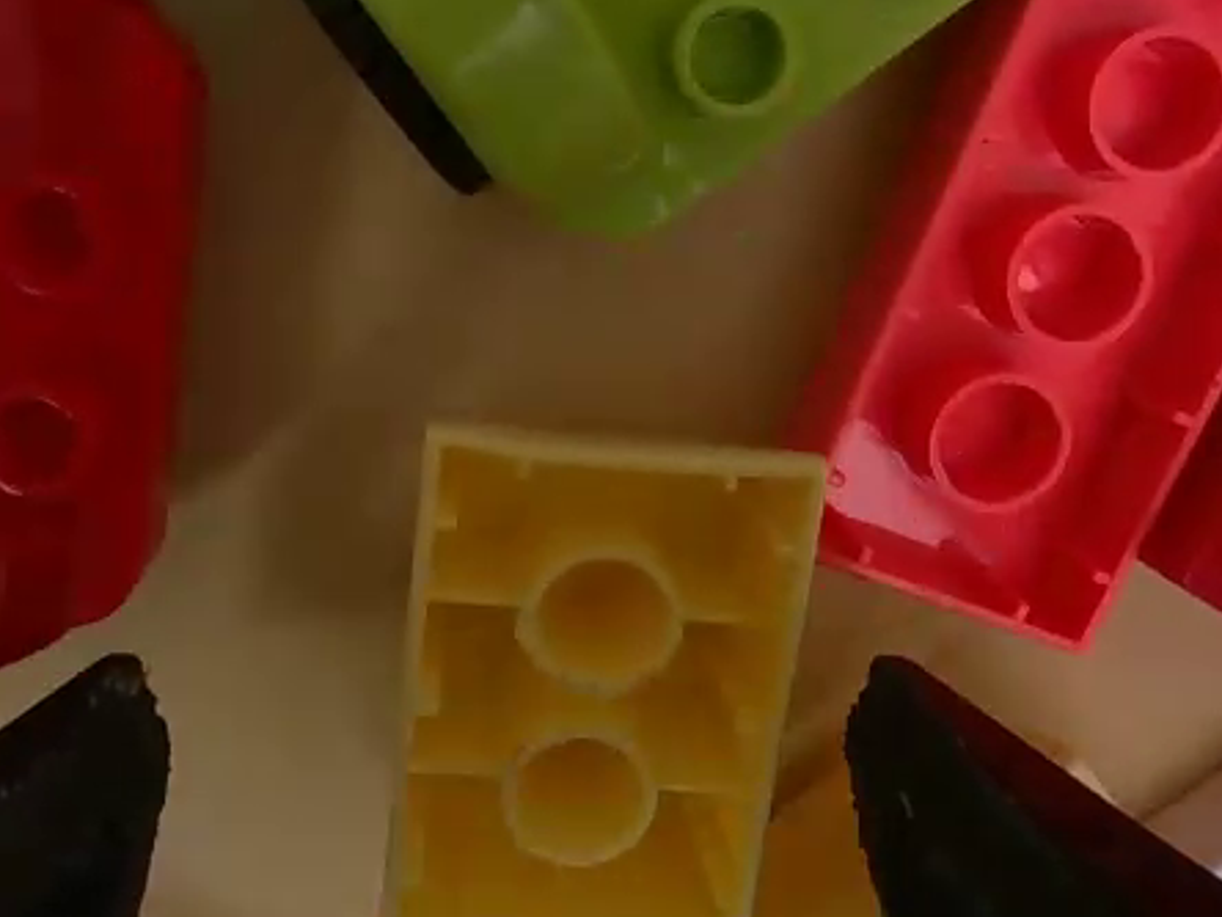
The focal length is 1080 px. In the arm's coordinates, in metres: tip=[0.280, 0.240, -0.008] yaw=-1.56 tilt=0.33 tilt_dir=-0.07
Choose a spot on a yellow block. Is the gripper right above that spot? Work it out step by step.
Yellow block: pixel (598, 629)
Spot straight below the gripper: (502, 720)
Error right in the picture: about 0.008 m
Error up in the picture: about 0.009 m
Picture right, in the arm's axes = (cos(yaw), sin(yaw)) = (cos(-1.56), sin(-1.56)) = (0.011, -1.000)
Picture up, in the arm's axes = (-sin(yaw), cos(yaw)) = (1.000, 0.011)
Move = error right * picture right + error up * picture up = 0.008 * (0.011, -1.000) + 0.009 * (1.000, 0.011) = (0.009, -0.008) m
Goal = tip + move = (0.280, 0.240) + (0.009, -0.008) = (0.289, 0.232) m
Distance to move = sqrt(0.009^2 + (-0.008)^2) = 0.012 m
Lined up (within 0.02 m)? 0.012 < 0.02, so yes
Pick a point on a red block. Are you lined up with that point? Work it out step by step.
Red block: pixel (1077, 265)
Spot straight below the gripper: (502, 720)
Error right in the picture: about 0.054 m
Error up in the picture: about 0.039 m
Picture right, in the arm's axes = (cos(yaw), sin(yaw)) = (cos(-1.56), sin(-1.56)) = (0.011, -1.000)
Picture up, in the arm's axes = (-sin(yaw), cos(yaw)) = (1.000, 0.011)
Move = error right * picture right + error up * picture up = 0.054 * (0.011, -1.000) + 0.039 * (1.000, 0.011) = (0.040, -0.054) m
Goal = tip + move = (0.280, 0.240) + (0.040, -0.054) = (0.320, 0.186) m
Distance to move = sqrt(0.040^2 + (-0.054)^2) = 0.067 m
Lined up (within 0.02 m)? 0.067 >= 0.02, so no
